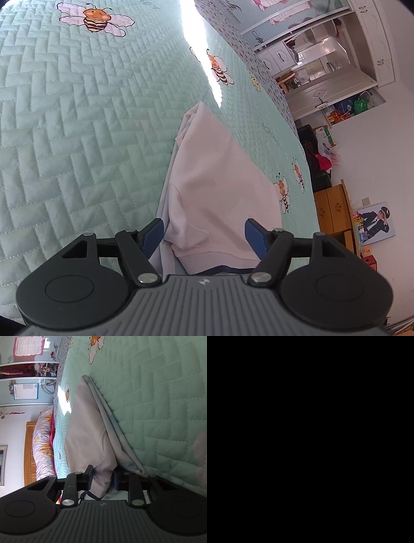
camera range gap pixel (279, 125) over pixel (110, 135):
59.8 cm
closer: pixel (304, 166) or the bee-print quilt located at (77, 116):
The bee-print quilt located at (77, 116)
nearest pick (pixel (233, 89), pixel (314, 88)):
Pixel (233, 89)
